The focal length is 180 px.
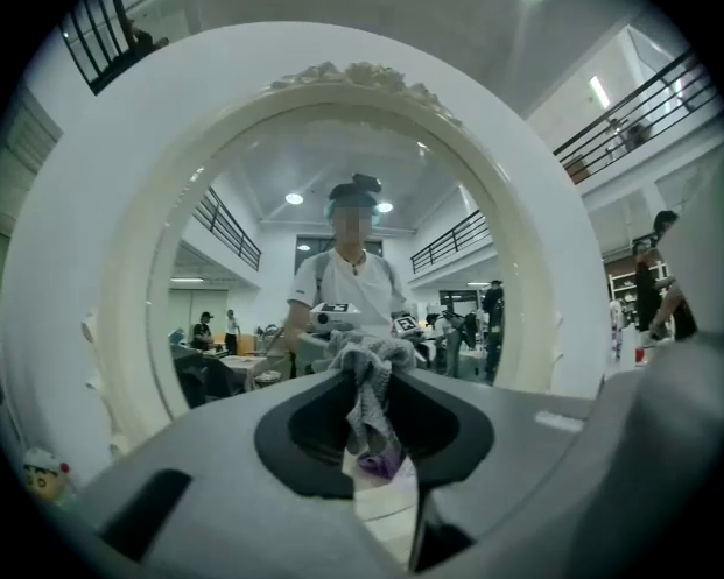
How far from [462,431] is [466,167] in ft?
1.13

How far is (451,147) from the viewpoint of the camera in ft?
0.74

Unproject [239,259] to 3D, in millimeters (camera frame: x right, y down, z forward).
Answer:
(-3143, -765, 3965)

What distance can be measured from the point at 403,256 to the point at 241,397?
21.817 ft

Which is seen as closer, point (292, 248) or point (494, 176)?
point (494, 176)

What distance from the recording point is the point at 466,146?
0.21 meters

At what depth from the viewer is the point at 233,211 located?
347.3 cm

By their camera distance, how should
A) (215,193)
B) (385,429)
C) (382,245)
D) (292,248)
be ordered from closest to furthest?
(385,429)
(215,193)
(292,248)
(382,245)

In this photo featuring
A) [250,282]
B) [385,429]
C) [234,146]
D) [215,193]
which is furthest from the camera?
[250,282]

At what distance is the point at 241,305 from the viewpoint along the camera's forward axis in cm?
474.9

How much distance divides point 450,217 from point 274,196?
517.4 centimetres

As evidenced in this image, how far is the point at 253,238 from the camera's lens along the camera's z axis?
472.2 cm

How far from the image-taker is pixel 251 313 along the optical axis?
4798mm

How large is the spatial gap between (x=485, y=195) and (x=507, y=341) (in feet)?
0.77

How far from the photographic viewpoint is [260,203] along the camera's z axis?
446.4cm

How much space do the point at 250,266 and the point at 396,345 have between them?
5.55 m

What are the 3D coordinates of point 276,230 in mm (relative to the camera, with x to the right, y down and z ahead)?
(-2882, -2006, 5448)

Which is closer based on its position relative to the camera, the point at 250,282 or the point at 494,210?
the point at 494,210

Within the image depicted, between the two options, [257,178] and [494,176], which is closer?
[494,176]

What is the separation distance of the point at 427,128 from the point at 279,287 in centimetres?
557.7

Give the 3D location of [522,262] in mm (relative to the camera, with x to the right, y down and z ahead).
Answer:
(239, -38, 207)

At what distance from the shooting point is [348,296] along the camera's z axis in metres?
0.62

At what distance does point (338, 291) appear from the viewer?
620 millimetres
